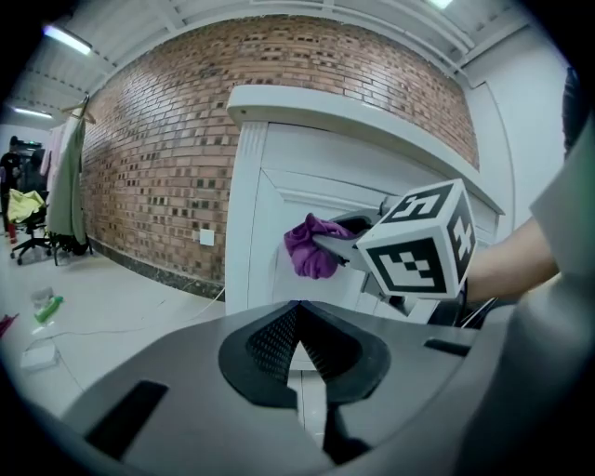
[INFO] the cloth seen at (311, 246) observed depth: 0.227 m
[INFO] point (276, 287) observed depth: 0.270 m
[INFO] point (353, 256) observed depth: 0.148 m
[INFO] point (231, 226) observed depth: 0.245 m
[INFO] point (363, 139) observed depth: 0.224 m
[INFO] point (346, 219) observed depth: 0.208 m
